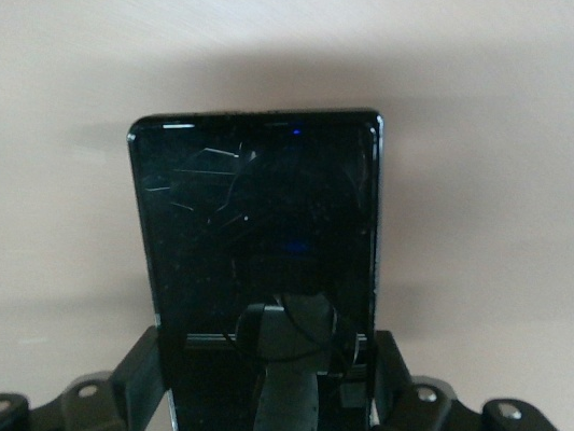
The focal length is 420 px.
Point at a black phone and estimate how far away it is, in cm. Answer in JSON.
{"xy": [259, 203], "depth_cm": 11.5}
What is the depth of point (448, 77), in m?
0.145
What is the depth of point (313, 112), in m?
0.109
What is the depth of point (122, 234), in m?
0.165
